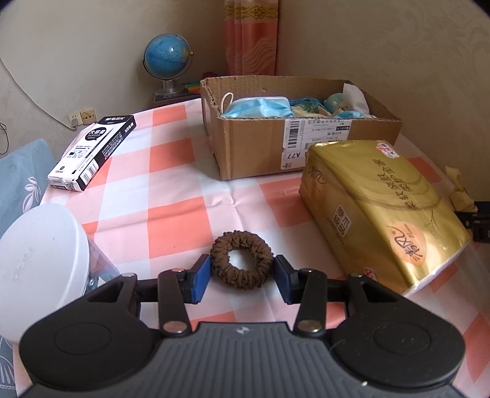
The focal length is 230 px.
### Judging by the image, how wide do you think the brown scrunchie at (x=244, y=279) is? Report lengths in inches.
Probably around 1.7 in.

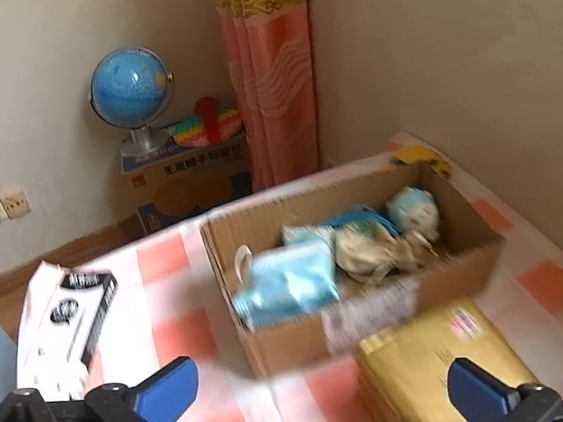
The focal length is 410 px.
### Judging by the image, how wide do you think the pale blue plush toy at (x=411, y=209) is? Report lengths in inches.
Probably around 2.1 in.

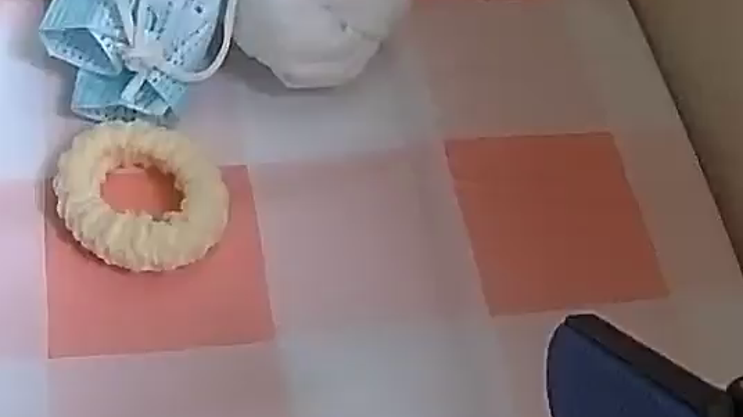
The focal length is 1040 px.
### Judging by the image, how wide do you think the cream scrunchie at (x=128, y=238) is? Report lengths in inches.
Probably around 1.7 in.

